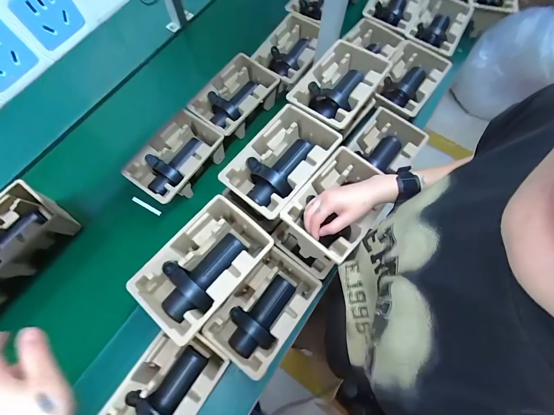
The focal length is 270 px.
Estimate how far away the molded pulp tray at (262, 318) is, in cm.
59.4
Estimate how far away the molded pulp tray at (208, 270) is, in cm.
51.0
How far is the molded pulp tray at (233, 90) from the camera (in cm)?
74.4
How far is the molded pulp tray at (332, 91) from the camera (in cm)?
61.8
